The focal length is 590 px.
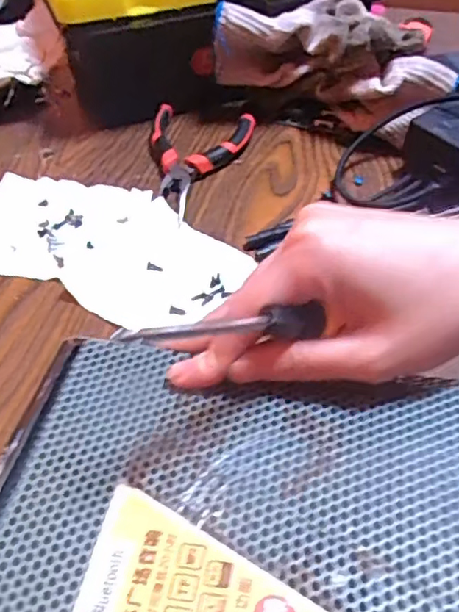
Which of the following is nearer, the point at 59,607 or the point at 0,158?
the point at 59,607

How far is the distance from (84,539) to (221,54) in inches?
16.69

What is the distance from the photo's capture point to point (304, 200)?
1.527 feet

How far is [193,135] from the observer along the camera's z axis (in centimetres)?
53.8

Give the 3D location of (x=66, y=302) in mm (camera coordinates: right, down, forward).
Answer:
(-108, -2, 397)

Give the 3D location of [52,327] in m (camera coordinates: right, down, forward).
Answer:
(-0.113, 0.014, 0.386)

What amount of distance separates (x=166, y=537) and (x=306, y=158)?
388 mm

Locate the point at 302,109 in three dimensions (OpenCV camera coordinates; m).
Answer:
(0.068, -0.180, 0.545)

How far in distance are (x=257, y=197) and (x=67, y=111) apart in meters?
0.214

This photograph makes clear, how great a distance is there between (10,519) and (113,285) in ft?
0.717

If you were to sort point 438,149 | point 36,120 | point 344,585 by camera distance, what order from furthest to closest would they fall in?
1. point 36,120
2. point 438,149
3. point 344,585

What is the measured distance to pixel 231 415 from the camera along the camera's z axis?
8.61 inches

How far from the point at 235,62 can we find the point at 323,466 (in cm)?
41.0

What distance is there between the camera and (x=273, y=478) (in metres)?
0.199

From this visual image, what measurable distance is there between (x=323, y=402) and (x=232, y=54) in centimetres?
38.0

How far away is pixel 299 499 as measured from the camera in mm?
192

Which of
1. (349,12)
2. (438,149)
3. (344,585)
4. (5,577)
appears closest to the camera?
(344,585)

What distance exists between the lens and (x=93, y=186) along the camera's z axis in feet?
1.552

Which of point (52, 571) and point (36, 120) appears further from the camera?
point (36, 120)

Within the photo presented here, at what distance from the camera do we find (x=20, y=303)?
401 mm

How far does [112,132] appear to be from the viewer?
0.538 m

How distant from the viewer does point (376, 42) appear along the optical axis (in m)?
0.467

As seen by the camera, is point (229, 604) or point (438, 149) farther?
point (438, 149)
